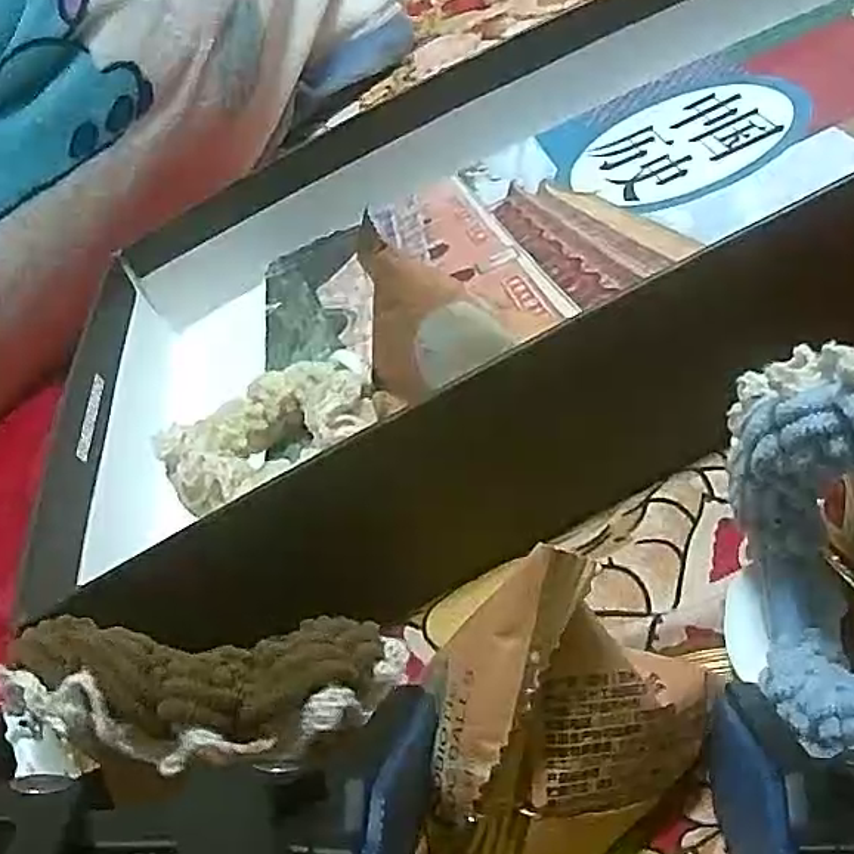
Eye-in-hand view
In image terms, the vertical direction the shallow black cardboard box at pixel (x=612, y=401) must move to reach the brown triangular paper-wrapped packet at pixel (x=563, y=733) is down.
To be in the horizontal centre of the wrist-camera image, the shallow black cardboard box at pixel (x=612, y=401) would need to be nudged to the left.
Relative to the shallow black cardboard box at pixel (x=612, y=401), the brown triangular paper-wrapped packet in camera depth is closer.
